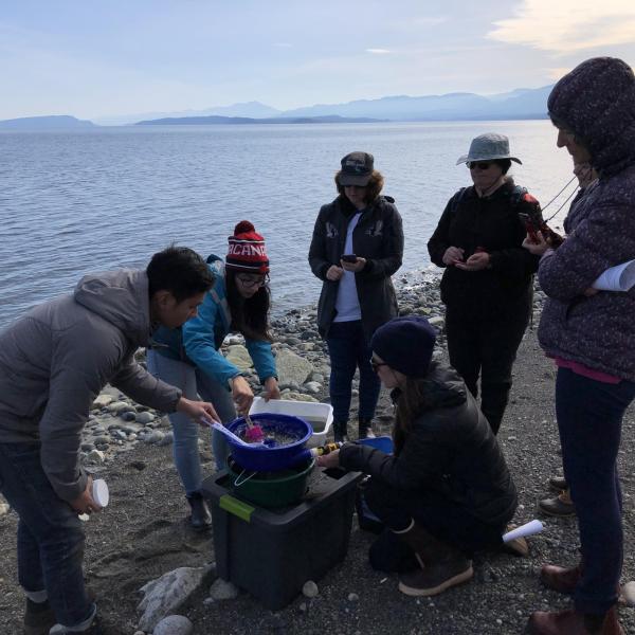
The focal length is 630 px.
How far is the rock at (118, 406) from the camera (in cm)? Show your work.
Edges: (107, 409), (129, 404)
Actual size ≈ 25.0 cm
Size in pixels = √((129 − 107)² + (409 − 404)²) = 23 px
Depth = focal length × actual size ÷ size in pixels = 630 × 25.0 ÷ 23 = 684.8 cm
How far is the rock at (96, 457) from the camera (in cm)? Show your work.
Edges: (88, 456), (105, 456)
Actual size ≈ 16.1 cm
Size in pixels = 105 − 88 = 17 px
Depth = focal length × actual size ÷ size in pixels = 630 × 16.1 ÷ 17 = 596.6 cm
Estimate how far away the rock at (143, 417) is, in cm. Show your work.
Edges: (135, 418), (155, 418)
Actual size ≈ 21.3 cm
Size in pixels = 155 − 135 = 20 px
Depth = focal length × actual size ÷ size in pixels = 630 × 21.3 ÷ 20 = 671.0 cm
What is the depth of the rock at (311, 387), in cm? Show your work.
Edges: (304, 387), (322, 387)
Actual size ≈ 20.6 cm
Size in pixels = 322 − 304 = 18 px
Depth = focal length × actual size ÷ size in pixels = 630 × 20.6 ÷ 18 = 721.0 cm
